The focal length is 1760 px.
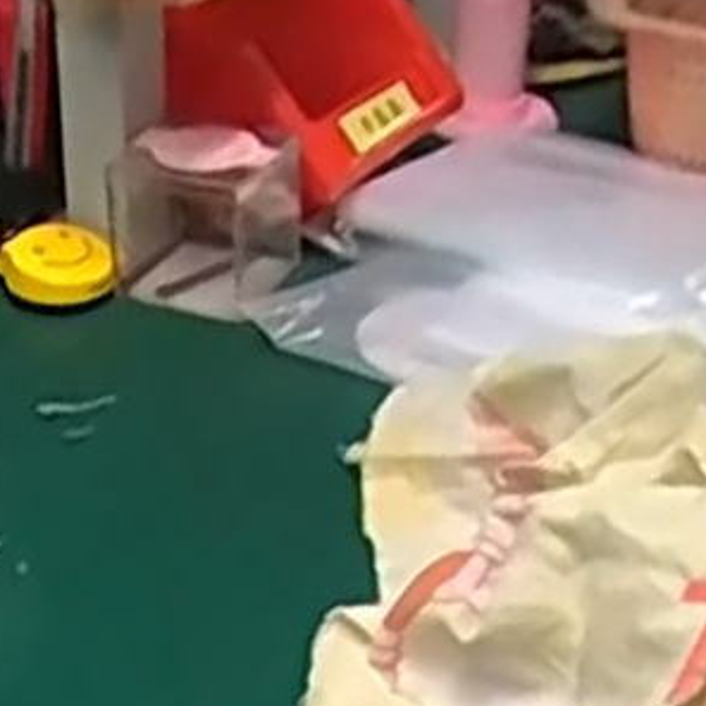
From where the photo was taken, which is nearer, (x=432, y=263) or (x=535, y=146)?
(x=432, y=263)

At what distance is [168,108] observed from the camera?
69.8 cm

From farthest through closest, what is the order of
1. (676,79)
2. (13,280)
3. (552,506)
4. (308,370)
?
1. (676,79)
2. (13,280)
3. (308,370)
4. (552,506)

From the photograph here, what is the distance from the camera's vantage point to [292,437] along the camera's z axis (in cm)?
59.4

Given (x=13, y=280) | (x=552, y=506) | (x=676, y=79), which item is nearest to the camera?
(x=552, y=506)

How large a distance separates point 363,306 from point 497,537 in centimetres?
21.2

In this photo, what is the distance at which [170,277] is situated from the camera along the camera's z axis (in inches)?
27.40

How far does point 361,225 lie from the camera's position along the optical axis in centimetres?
71.3

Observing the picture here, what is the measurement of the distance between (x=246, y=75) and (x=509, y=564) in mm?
300

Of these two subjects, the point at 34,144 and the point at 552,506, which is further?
the point at 34,144

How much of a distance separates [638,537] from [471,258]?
0.274m

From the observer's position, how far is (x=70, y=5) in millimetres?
670

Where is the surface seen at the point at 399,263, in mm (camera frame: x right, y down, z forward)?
(18, -35, 695)

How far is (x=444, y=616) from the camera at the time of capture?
456 mm

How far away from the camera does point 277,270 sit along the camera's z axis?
70.6cm

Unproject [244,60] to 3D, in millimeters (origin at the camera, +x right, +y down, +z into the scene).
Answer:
(-43, -113, 694)

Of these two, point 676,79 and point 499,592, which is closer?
point 499,592

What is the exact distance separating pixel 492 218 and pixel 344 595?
0.790ft

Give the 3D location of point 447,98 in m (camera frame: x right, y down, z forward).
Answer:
(0.041, -0.111, 0.793)

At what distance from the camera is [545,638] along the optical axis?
44.8cm

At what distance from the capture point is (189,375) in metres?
0.640

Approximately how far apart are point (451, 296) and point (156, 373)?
0.381 feet

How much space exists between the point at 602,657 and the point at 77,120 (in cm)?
34.4
